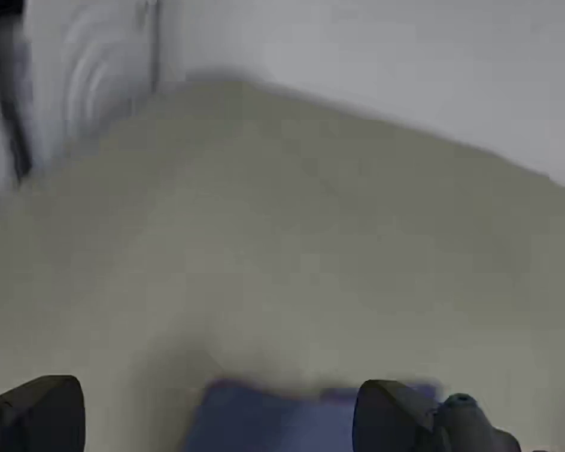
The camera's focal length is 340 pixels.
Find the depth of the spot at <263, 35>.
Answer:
Estimated at 104.8 centimeters.
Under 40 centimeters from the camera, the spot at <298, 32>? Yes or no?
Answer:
No
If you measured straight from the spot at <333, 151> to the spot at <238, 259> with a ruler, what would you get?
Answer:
~47.4 centimeters
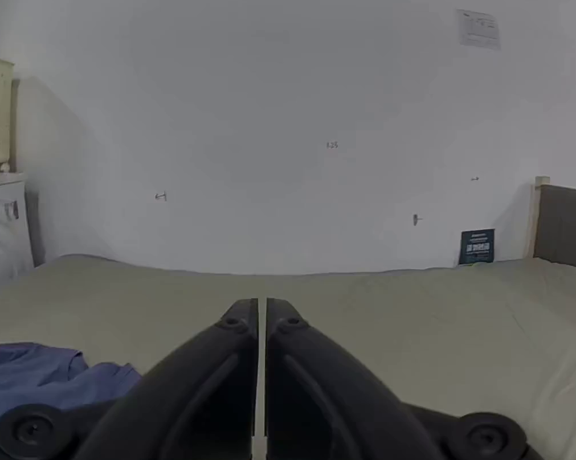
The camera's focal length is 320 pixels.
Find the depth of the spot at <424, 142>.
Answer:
Estimated at 113.8 centimeters.
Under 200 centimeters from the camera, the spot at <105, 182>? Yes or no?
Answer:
Yes
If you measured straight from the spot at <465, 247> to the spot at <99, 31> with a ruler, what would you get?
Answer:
~177.7 centimeters
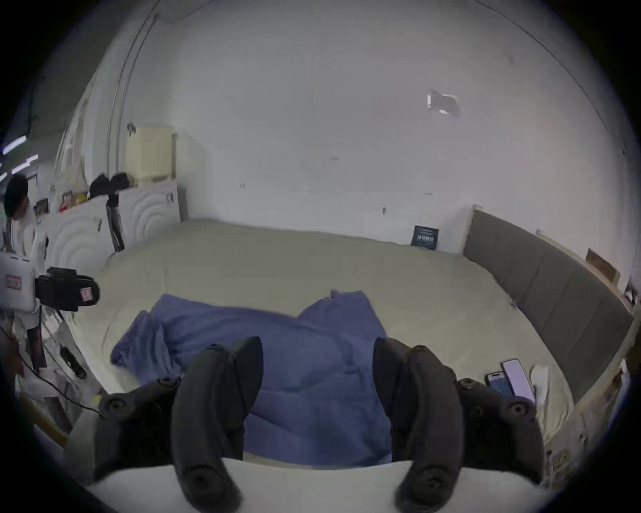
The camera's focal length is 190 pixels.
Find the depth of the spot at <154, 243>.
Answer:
Estimated at 80.7 centimeters.
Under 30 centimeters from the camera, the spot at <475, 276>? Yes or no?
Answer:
No
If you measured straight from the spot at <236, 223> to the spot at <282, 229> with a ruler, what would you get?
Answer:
~39.6 centimeters
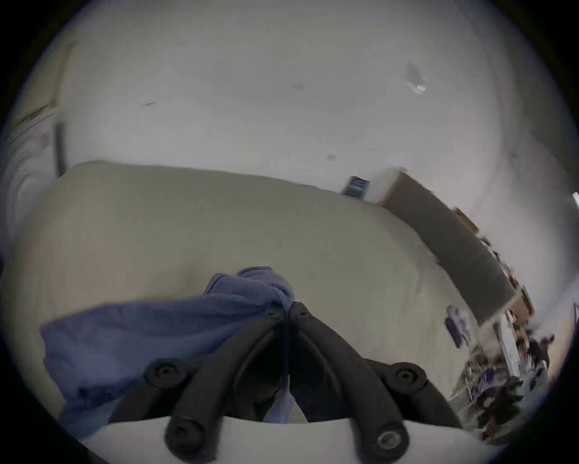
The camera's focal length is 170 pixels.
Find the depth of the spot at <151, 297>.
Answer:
Estimated at 22.7 centimeters.
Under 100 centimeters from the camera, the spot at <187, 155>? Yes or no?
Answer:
Yes
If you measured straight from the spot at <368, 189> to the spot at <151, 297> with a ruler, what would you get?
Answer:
~130.7 centimeters
